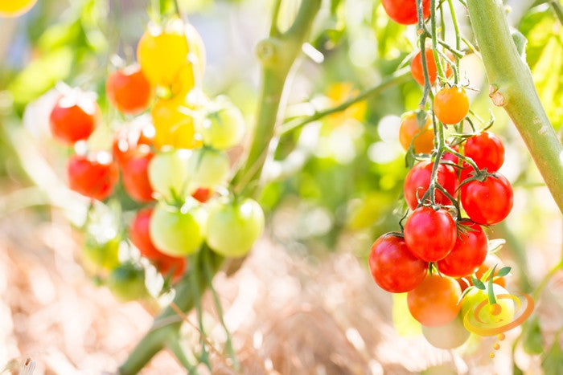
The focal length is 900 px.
How far should the jaws open to grab the cluster of tomatoes at (161, 158)? Tell me briefly.
Side to side, the width of the cluster of tomatoes at (161, 158) is about 0.094 m.
Find the true width of the pale green tomato at (234, 227). Tell me briefly.
To fit around the pale green tomato at (234, 227), the fingers should spread 0.029 m.
How wide is the red cherry tomato at (395, 265) where the fingers would close on it? Tell me briefly.
Side to side, the width of the red cherry tomato at (395, 265) is about 0.025 m.
need width of the orange cherry tomato at (434, 300)
Tell me briefly.
The real-world width of the orange cherry tomato at (434, 300) is close to 0.023 m.
need width of the ripening tomato at (163, 53)
Tell me briefly.
The span of the ripening tomato at (163, 53) from edge to edge is 0.027 m.
